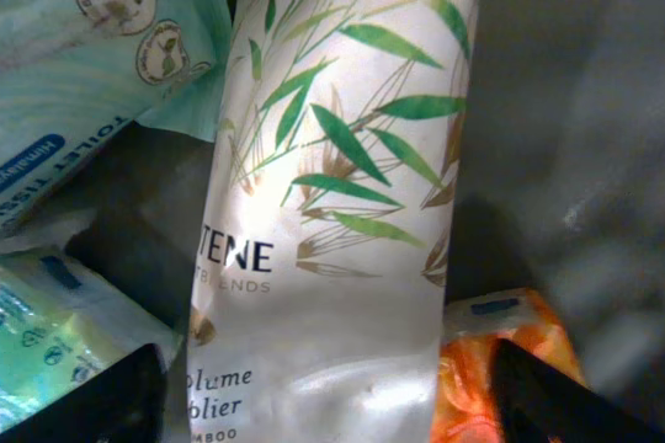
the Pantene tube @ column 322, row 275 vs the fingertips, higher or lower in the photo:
higher
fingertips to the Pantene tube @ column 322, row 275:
0.0cm left, then 3.1cm up, then 0.8cm back
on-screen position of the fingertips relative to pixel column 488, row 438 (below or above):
above
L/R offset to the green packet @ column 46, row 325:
6.6cm left
